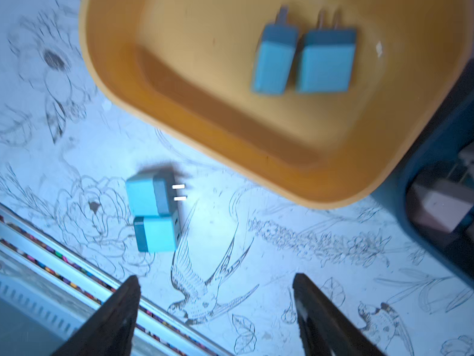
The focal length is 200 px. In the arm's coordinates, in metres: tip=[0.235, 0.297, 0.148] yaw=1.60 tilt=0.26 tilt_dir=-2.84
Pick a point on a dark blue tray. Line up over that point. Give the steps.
Dark blue tray: pixel (395, 207)
Going straight down, the gripper lands at: (228, 192)
Offset right in the image ≈ 0.130 m
Offset up in the image ≈ 0.013 m, after correcting for the viewing angle (in raw pixels, the point is below the landing spot)
Image right, in the arm's axes = (cos(yaw), sin(yaw)) = (cos(1.60), sin(1.60)) = (-0.029, 1.000)
Image up, in the arm's axes = (-sin(yaw), cos(yaw)) = (-1.000, -0.029)
Move = offset right × image right + offset up × image up = 0.130 × (-0.029, 1.000) + 0.013 × (-1.000, -0.029) = (-0.017, 0.130) m
New position = tip + move = (0.235, 0.297) + (-0.017, 0.130) = (0.218, 0.427) m
Distance to move = √((-0.017)² + 0.130²) = 0.131 m
Lined up before moving (within 0.02 m)? 0.131 ≥ 0.02, so no
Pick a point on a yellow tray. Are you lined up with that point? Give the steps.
Yellow tray: pixel (214, 88)
Going straight down, the gripper lands at: (228, 192)
Offset right in the image ≈ -0.014 m
Offset up in the image ≈ 0.103 m
Image right, in the arm's axes = (cos(yaw), sin(yaw)) = (cos(1.60), sin(1.60)) = (-0.029, 1.000)
Image up, in the arm's axes = (-sin(yaw), cos(yaw)) = (-1.000, -0.029)
Move = offset right × image right + offset up × image up = -0.014 × (-0.029, 1.000) + 0.103 × (-1.000, -0.029) = (-0.103, -0.017) m
New position = tip + move = (0.235, 0.297) + (-0.103, -0.017) = (0.132, 0.280) m
Distance to move = √((-0.103)² + (-0.017)²) = 0.104 m
Lined up (within 0.02 m)? 0.104 ≥ 0.02, so no
